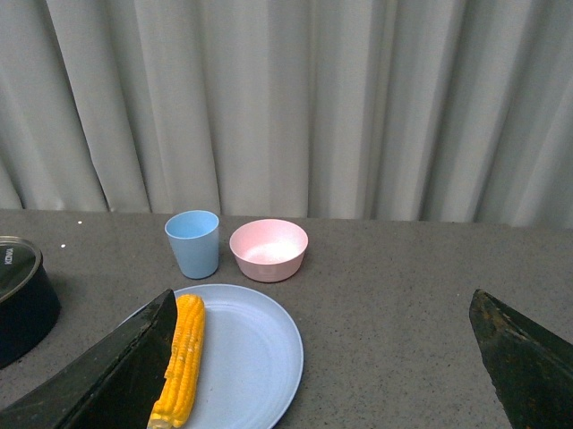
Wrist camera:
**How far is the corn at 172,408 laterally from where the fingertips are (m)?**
The lateral move that lines the hand up with the corn at 172,408 is 0.112 metres left.

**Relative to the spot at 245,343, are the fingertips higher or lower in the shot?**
The fingertips are higher in the shot.

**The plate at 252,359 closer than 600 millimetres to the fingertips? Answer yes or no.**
Yes.

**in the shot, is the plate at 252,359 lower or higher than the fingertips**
The plate at 252,359 is lower in the shot.

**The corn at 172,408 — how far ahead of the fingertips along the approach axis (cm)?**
The axial distance from the jaws to the corn at 172,408 is 11.4 centimetres.

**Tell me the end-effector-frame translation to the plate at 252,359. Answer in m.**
The hand-frame displacement from the fingertips to the plate at 252,359 is 0.049 metres left, 0.275 metres down and 0.196 metres forward.

